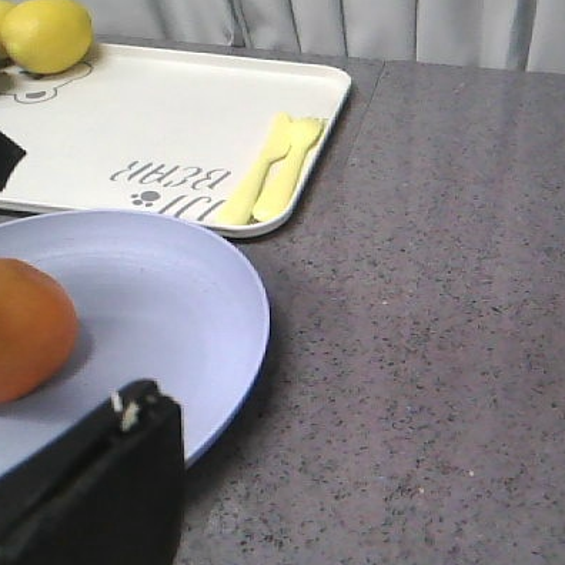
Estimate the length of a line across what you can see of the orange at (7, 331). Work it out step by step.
Real size ≈ 7.0 cm
Opposite edges: (7, 258), (7, 400)
Size in the image = 400 - 258 = 142 px
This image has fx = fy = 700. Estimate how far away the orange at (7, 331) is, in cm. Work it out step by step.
Distance from the camera = focal length × real size / size in the image = 700 × 7.0 / 142 = 34.5 cm
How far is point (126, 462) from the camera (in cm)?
9.6
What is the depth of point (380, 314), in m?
0.42
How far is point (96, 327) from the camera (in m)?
0.40
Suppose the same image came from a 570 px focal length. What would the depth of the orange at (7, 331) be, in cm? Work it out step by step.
Distance from the camera = focal length × real size / size in the image = 570 × 7.0 / 142 = 28.1 cm
